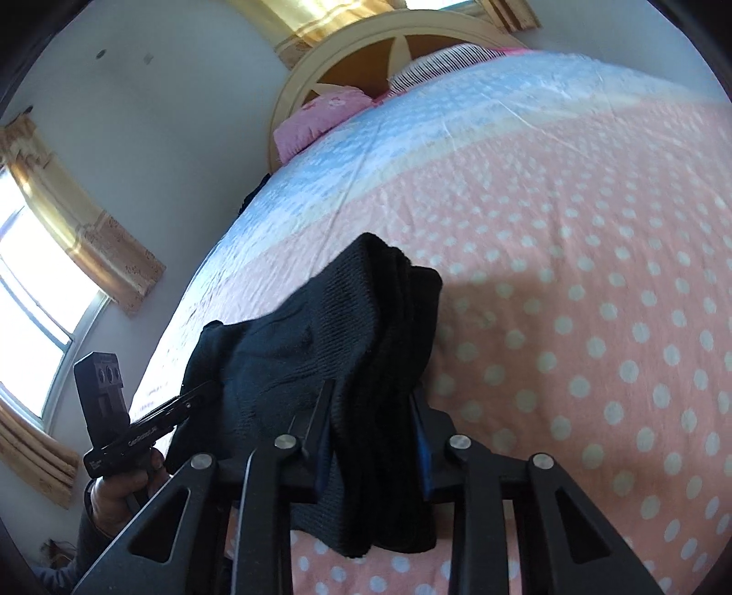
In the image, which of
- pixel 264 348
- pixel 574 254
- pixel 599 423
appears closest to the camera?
pixel 599 423

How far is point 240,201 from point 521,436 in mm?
2446

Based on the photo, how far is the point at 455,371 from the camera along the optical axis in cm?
13.4

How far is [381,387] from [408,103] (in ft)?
3.114

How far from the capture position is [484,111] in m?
0.361

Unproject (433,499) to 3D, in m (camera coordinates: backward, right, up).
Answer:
(-0.063, 0.017, -0.050)

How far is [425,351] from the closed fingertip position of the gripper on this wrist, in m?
0.032

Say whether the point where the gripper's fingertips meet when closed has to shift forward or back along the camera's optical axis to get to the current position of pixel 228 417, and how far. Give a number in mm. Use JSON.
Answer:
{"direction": "forward", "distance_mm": 62}

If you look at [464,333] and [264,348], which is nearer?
[464,333]

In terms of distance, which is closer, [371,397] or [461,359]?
[371,397]

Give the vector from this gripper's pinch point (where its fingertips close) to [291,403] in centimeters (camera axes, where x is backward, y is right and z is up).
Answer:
(-2.3, -4.6, -1.5)

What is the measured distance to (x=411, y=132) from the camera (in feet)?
1.540

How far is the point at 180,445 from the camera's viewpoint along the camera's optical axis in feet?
0.611

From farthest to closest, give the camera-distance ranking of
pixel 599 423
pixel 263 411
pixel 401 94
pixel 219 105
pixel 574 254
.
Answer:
1. pixel 219 105
2. pixel 401 94
3. pixel 263 411
4. pixel 574 254
5. pixel 599 423

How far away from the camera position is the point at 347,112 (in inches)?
43.57

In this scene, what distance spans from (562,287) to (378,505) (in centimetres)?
13.5

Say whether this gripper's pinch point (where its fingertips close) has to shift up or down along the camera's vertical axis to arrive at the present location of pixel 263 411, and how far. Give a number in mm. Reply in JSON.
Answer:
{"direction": "down", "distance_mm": 27}

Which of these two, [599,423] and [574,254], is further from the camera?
[574,254]

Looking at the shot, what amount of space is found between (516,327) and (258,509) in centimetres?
13.2

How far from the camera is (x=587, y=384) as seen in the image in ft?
0.294

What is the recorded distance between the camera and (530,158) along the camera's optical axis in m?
0.213

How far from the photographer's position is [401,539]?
0.282 feet

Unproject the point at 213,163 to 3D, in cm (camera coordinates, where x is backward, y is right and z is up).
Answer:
(-175.5, -125.0, 120.6)

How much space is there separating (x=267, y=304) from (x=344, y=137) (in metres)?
0.808

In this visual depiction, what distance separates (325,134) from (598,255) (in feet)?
4.681

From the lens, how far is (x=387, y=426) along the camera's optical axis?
10.5cm

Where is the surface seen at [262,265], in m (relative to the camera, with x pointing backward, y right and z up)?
(-0.445, -0.181, 0.082)
